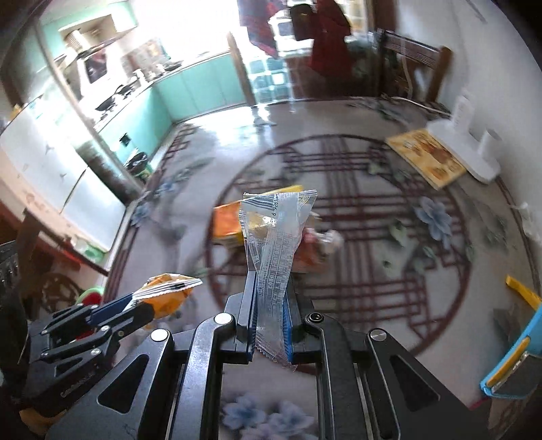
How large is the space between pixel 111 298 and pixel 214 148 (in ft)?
1.333

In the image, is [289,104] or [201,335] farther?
[289,104]

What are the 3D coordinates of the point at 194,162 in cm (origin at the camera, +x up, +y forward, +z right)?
(14.1, 45.8, -17.3)

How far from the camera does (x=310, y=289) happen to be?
0.247 metres

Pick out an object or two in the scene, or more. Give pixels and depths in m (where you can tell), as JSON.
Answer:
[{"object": "clear wrapper", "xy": [276, 244]}, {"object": "counter", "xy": [372, 237], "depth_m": 0.263}]

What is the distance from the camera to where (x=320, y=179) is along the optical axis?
341 mm

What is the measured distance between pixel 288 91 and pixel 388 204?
978mm

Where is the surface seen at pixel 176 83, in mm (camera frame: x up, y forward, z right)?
(1731, 1985, -1130)

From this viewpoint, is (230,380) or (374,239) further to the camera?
(374,239)

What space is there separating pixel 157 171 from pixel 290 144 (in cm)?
34.5

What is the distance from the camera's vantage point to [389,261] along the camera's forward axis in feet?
0.781

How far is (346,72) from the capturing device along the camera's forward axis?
0.770 m

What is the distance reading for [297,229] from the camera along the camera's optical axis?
10.9 cm

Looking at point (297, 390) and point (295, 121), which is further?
point (295, 121)

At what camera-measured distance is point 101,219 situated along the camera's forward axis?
1374 mm

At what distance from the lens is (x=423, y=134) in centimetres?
34.5

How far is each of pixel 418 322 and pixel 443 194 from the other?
8.91 inches

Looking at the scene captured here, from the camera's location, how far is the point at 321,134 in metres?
0.413
